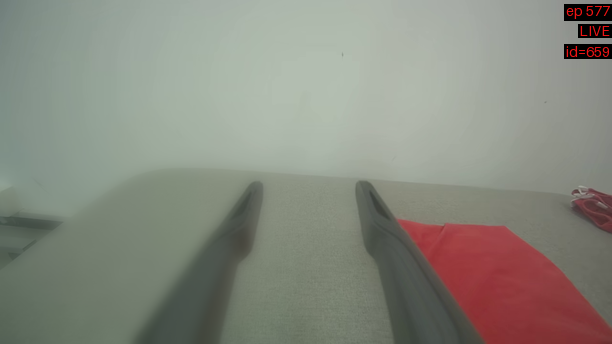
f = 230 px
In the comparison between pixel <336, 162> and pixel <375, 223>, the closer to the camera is pixel <375, 223>.
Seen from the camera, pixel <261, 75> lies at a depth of 55.3 centimeters.
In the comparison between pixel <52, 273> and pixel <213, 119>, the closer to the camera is pixel <52, 273>.
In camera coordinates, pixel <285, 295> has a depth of 22.4 centimeters.
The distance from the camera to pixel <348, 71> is 55.3 centimeters.
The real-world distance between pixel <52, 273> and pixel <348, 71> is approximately 61.1 centimeters.
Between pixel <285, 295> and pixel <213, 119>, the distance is 50.7 centimeters.
